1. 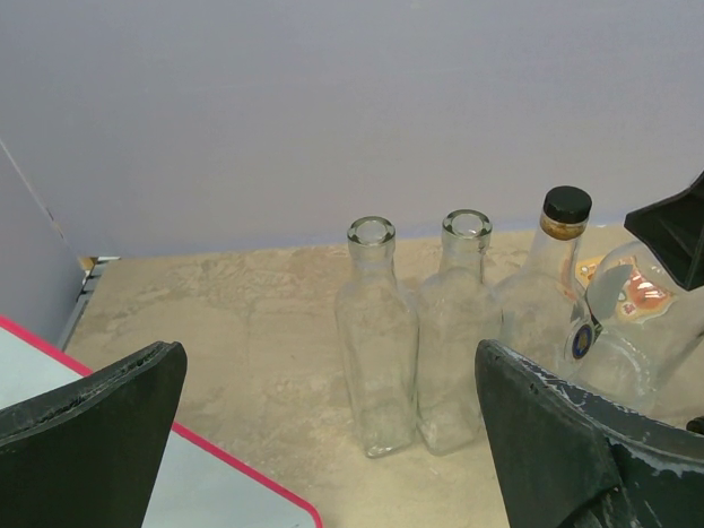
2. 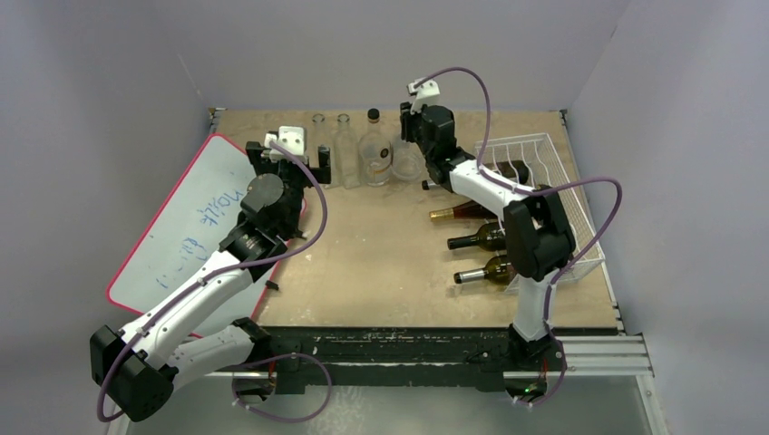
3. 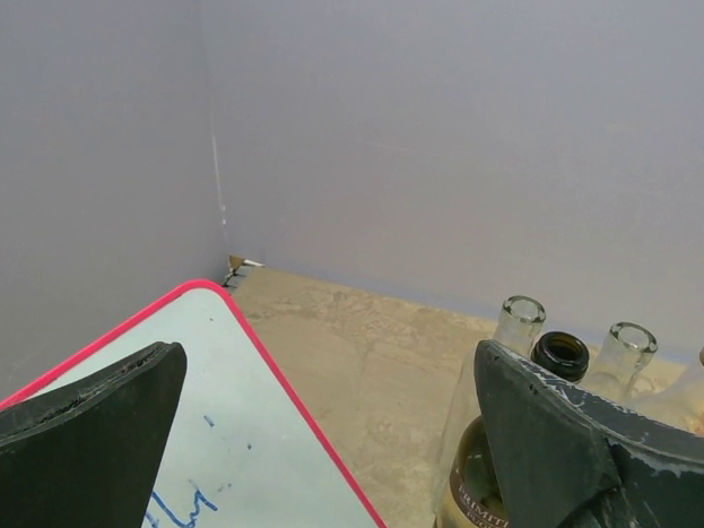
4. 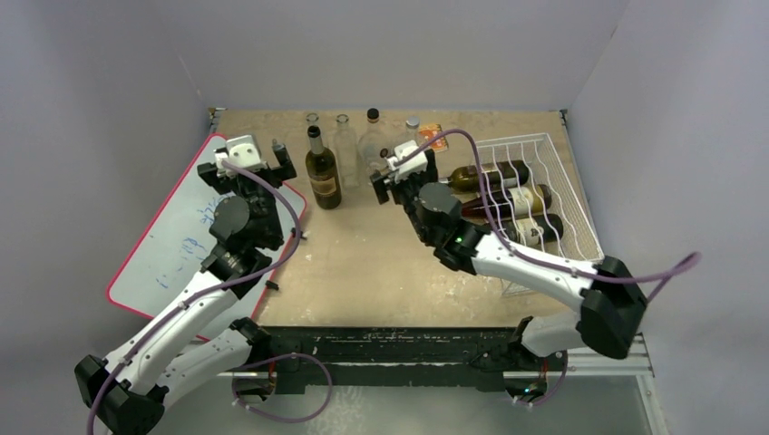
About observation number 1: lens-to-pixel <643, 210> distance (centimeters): 34.3
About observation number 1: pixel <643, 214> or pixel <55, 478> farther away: pixel <643, 214>
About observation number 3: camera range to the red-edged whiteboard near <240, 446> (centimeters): 33.3
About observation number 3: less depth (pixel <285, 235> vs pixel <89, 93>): pixel <89, 93>
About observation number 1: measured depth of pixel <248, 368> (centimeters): 54.3
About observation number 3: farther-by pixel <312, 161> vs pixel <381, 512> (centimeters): 18.3
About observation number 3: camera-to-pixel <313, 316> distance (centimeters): 69.6
